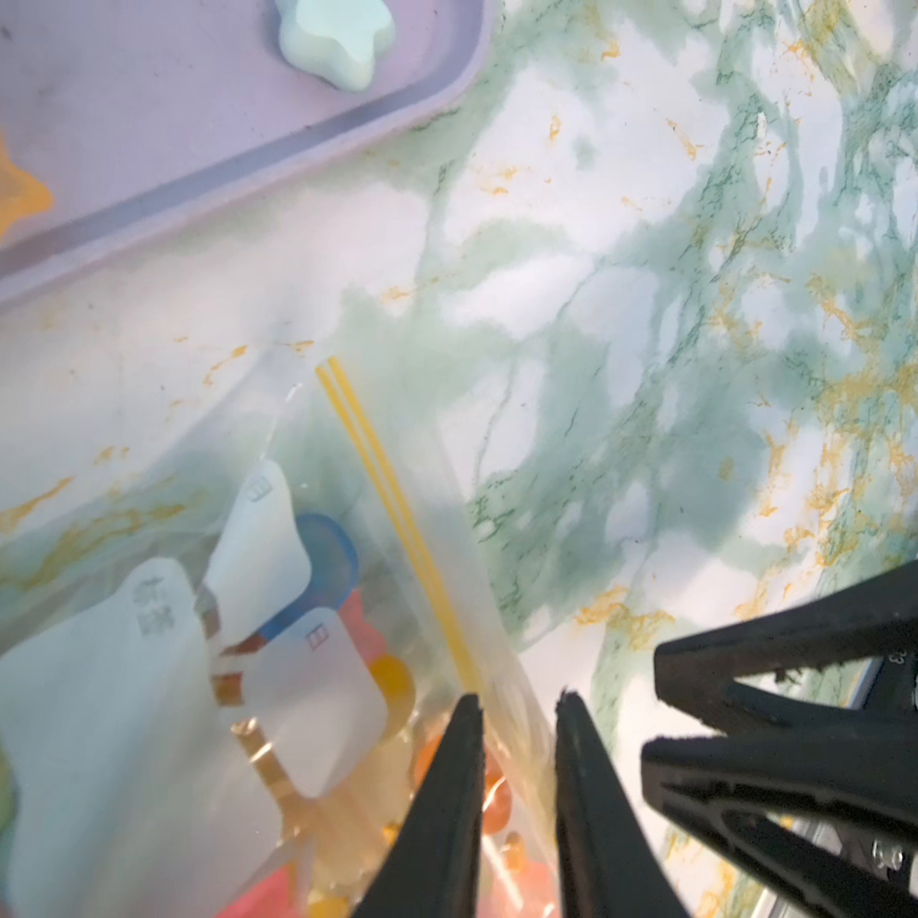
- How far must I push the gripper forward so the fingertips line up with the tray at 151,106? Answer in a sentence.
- Looking down the gripper's axis, the fingertips are behind the tray at 151,106 by 1.9 in.
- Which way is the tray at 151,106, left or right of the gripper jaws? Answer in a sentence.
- To center on the tray at 151,106, the arm must translate left.
